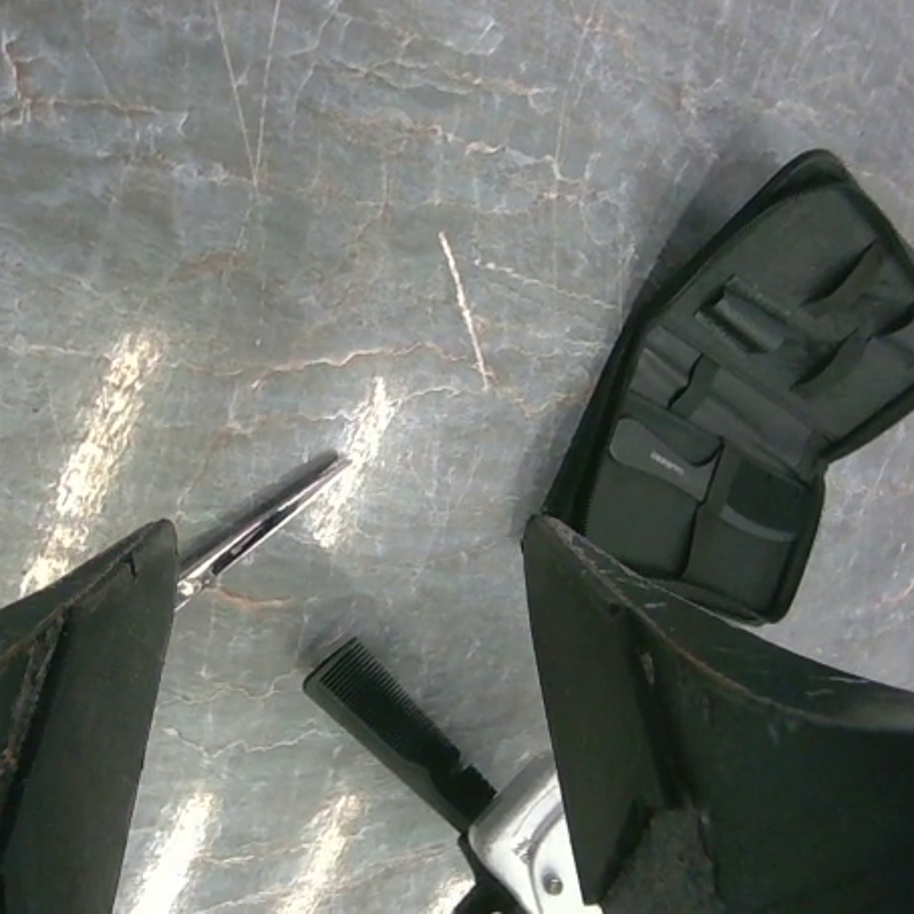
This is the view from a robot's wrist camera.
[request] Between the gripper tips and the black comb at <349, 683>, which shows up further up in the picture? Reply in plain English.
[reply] In the picture, the gripper tips appear further up.
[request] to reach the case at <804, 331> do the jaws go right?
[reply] yes
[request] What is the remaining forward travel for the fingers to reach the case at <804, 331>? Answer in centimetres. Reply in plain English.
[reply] Along the gripper's pointing direction, the case at <804, 331> lies ahead of the fingertips by 20.2 cm.
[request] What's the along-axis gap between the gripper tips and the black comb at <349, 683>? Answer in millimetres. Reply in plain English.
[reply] Looking down the gripper's axis, the fingertips are behind the black comb at <349, 683> by 48 mm.
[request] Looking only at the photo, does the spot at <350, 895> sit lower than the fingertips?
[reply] Yes.
